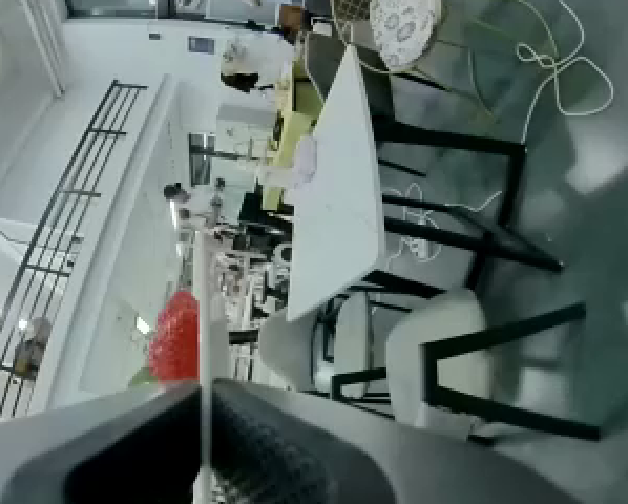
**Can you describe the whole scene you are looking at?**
The view is turned sideways and shows a bright indoor space with white walls, a table with a pale top and dark legs, and several chairs. A bumpy red object is by your gripper, and a railing runs along an upper level. People and more furniture can be seen in the background.

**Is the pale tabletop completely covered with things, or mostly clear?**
The pale tabletop is mostly clear.

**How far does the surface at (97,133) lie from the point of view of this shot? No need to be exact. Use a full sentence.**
The z-distance from the camera to the surface at (97,133) is 4.4 meters.

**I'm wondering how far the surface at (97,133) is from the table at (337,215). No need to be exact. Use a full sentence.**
The surface at (97,133) lies at a distance from the table at (337,215) of about 5.5 meters.

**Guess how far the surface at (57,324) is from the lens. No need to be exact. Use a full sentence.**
The surface at (57,324) lies at roughly 2.9 meters from the camera.

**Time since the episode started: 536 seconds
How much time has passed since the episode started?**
536 seconds

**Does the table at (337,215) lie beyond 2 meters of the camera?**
no

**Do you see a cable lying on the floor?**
Yes, a white cable is lying on the floor.

